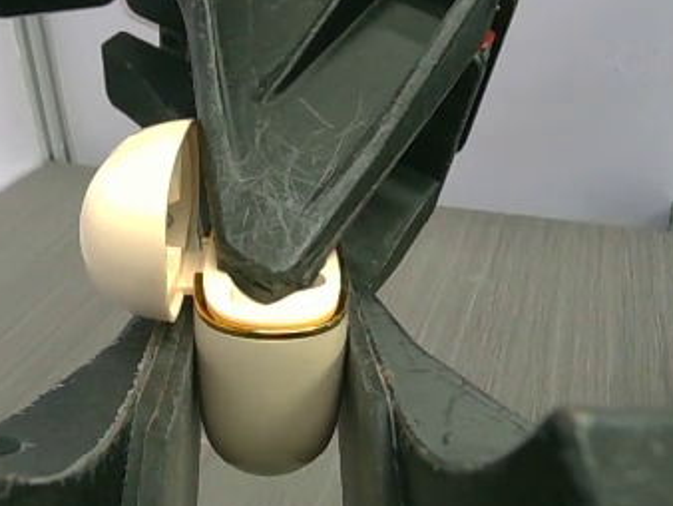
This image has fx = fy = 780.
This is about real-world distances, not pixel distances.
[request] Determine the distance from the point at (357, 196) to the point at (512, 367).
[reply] 46.7 centimetres
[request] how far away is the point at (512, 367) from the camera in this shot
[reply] 57.0 centimetres
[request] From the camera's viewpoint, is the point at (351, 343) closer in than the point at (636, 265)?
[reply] Yes
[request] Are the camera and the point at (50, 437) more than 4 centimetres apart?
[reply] Yes
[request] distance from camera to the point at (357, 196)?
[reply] 12.8 centimetres
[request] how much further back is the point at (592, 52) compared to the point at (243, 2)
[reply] 57.0 centimetres
